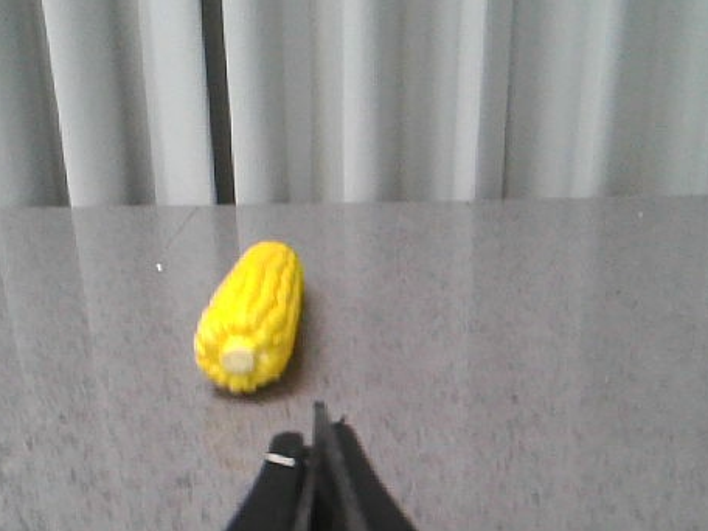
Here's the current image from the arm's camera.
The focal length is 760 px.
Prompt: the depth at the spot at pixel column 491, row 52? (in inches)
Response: 28.6 in

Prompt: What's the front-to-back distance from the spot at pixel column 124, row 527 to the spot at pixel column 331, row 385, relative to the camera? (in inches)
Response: 4.4 in

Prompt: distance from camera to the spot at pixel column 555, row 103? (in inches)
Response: 30.0 in

